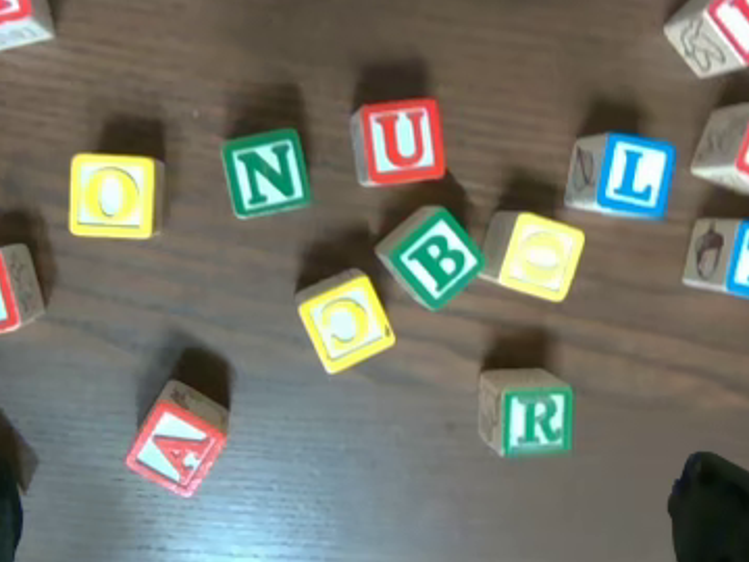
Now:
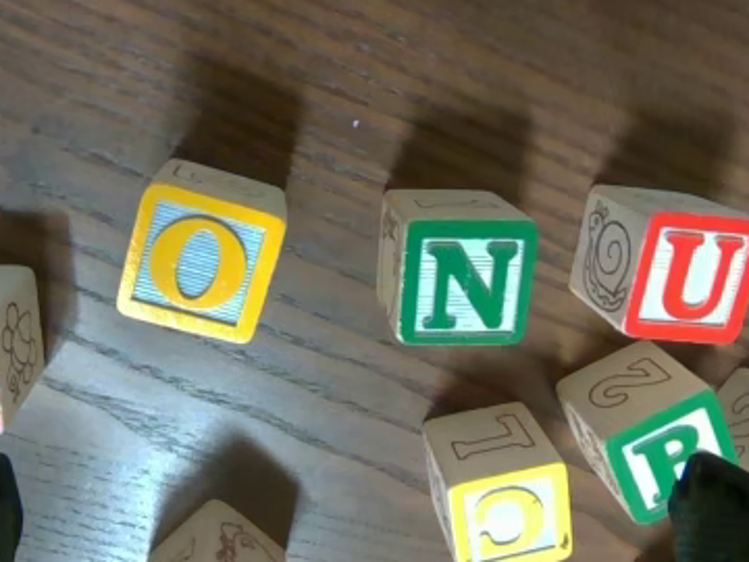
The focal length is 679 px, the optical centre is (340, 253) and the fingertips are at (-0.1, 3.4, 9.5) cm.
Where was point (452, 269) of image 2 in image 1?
[255, 166]
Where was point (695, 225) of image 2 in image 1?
[389, 109]
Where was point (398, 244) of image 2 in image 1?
[223, 163]
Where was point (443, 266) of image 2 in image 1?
[249, 166]
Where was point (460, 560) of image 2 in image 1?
[323, 359]
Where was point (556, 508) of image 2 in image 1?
[373, 309]
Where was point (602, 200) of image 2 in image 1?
[351, 120]
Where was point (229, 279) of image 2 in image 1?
[130, 201]
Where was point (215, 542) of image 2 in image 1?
[170, 393]
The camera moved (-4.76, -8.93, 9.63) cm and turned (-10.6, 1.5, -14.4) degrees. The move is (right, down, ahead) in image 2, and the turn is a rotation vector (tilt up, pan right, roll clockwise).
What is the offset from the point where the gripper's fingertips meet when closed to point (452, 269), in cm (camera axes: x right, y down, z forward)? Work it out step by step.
Same point in image 1: (255, 166)
Lens distortion: small
Corrected for the turn = (255, 166) rotated by (10.6, -1.5, 14.4) degrees = (275, 12)
Shift in y = 12 - 269 = -257 px
Pixels from centre = 12 - 253 = -241 px
Depth = (focal length · move down - pixels from centre · move ahead) / shift = (679 · (-8.93) - (-241) · 9.63) / (-257) = (-6063.47 - (-2320.83)) / (-257) = -3742.64 / (-257) = 14.6 cm
Right of the camera = (x - centre x) · depth / focal length = (452 - 340) · 14.6 / 679 = 2.4 cm
Down from the camera = (y - centre y) · depth / focal length = (269 - 253) · 14.6 / 679 = 0.3 cm
Offset = (right, down, depth) - fingertips = (2.4, 0.3, 14.6) - (-0.1, 3.4, 9.5) = (2.5, -3.1, 5.1) cm
Between the fingers? no
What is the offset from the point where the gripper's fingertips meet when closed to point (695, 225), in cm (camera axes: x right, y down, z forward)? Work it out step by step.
Same point in image 1: (389, 109)
Lens distortion: small
Corrected for the turn = (389, 109) rotated by (10.6, -1.5, 14.4) degrees = (426, -12)
Shift in x = 426 - 695 = -269 px
Pixels from centre = 426 - 340 = 86 px
Depth = (focal length · move right - pixels from centre · move ahead) / shift = (679 · (-4.76) - 86 · 9.63) / (-269) = (-3232.04 - 828.18) / (-269) = -4060.22 / (-269) = 15.1 cm
Right of the camera = (x - centre x) · depth / focal length = (695 - 340) · 15.1 / 679 = 7.9 cm
Down from the camera = (y - centre y) · depth / focal length = (225 - 253) · 15.1 / 679 = -0.6 cm
Offset = (right, down, depth) - fingertips = (7.9, -0.6, 15.1) - (-0.1, 3.4, 9.5) = (8.0, -4.0, 5.6) cm
Between the fingers? no
